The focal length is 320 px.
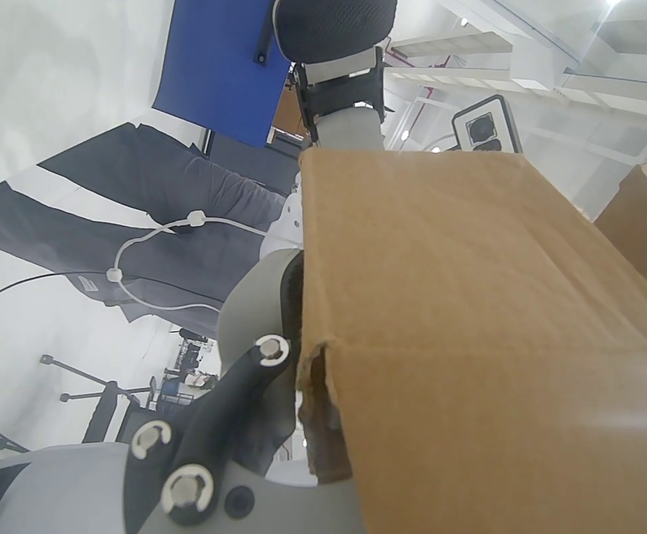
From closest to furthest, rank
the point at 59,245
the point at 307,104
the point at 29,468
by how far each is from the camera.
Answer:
the point at 307,104, the point at 29,468, the point at 59,245

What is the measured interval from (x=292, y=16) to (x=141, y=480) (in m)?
0.179

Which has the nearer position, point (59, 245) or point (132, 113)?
point (132, 113)

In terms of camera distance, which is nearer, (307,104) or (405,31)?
(307,104)

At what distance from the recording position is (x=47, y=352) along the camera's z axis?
1725 mm

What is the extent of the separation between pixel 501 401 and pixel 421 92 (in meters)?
8.655

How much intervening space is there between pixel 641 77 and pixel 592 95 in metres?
0.640

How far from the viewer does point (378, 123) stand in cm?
19.6

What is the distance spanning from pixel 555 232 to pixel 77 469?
0.486m

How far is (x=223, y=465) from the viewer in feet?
0.210

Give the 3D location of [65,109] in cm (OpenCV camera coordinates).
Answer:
(-22.7, -13.9, 26.7)

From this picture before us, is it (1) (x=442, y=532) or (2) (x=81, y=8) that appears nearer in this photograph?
(1) (x=442, y=532)

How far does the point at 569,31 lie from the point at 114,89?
262.27 inches

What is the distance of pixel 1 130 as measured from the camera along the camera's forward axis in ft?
0.656

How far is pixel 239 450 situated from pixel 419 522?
4.0 centimetres

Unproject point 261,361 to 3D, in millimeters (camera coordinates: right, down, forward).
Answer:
(-16, 25, 82)

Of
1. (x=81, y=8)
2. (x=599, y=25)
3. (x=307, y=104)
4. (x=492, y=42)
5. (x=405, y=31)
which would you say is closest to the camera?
(x=307, y=104)

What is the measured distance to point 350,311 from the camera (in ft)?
0.237

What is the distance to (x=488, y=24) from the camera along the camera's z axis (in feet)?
15.960

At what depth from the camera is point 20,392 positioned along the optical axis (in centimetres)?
152.4

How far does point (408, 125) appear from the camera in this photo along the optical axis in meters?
7.477

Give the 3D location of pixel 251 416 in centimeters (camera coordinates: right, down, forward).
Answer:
(-1.8, 3.7, 7.7)

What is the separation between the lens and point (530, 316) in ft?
0.248
